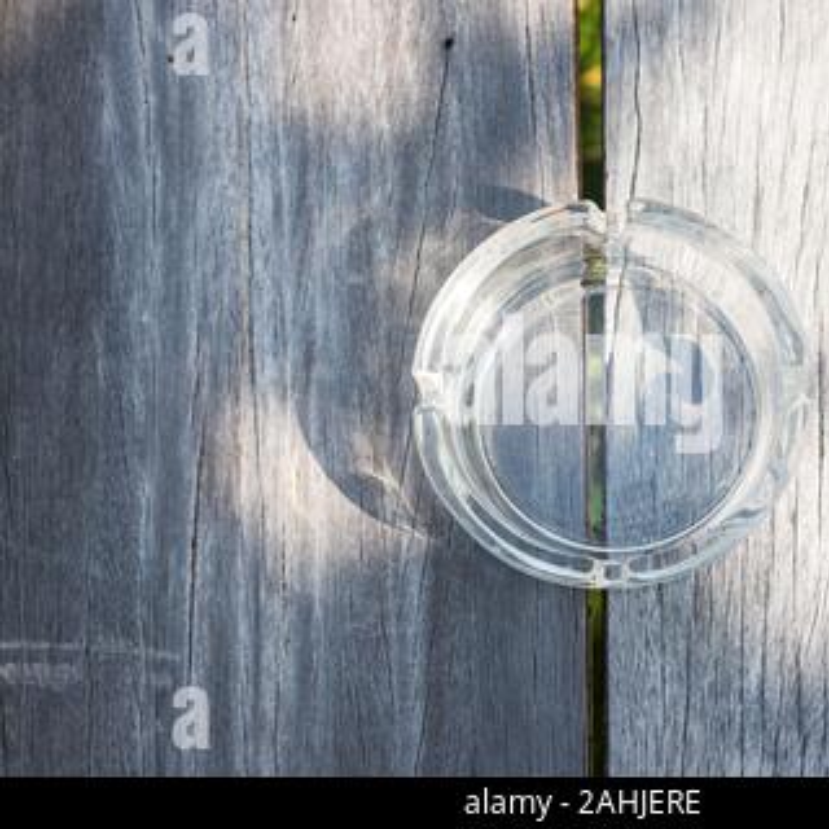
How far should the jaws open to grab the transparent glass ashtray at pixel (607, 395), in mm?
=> Around 106 millimeters
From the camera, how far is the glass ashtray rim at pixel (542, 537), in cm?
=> Around 52.5 centimeters
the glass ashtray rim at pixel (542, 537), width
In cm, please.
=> Around 10.7 centimeters
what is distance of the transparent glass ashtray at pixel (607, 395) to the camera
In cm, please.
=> Around 53.0 centimeters
